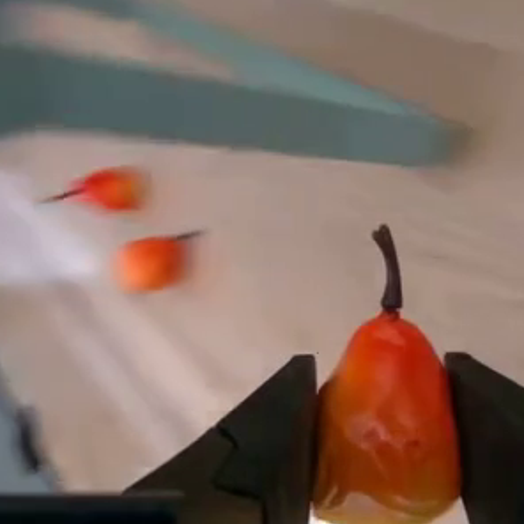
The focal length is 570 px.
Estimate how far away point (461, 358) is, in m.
0.10
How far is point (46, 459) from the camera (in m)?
0.53
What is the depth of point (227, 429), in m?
0.07
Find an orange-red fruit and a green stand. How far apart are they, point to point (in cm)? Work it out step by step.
Orange-red fruit: pixel (385, 420), depth: about 9.0 cm
Green stand: pixel (179, 89), depth: about 11.7 cm
Gap across the image: about 7.3 cm
Depth gap = 11.7 - 9.0 = 2.7 cm
Total distance = sqrt(gap across the image^2 + depth gap^2) = sqrt(7.3^2 + 2.7^2) = 7.8 cm
